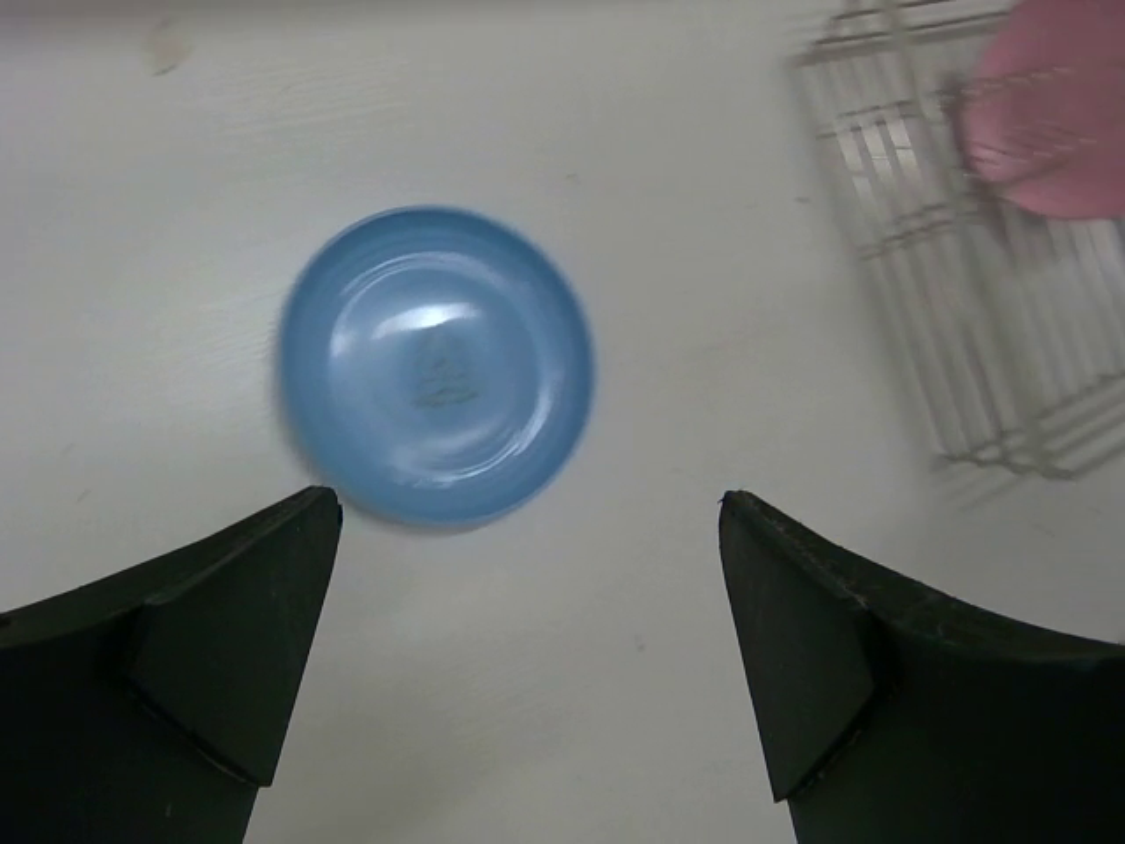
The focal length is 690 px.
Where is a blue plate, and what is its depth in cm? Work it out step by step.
Position in the image: (440, 356)
Endpoints: (436, 208), (436, 523)
Span in pixels = 523 - 208 = 315 px
Real span ~ 19.8 cm
Distance = focal length * real span / span in pixels = 690 * 19.8 / 315 = 43.4 cm
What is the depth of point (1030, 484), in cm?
63.2
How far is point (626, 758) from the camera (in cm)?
47.2
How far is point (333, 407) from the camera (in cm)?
41.9
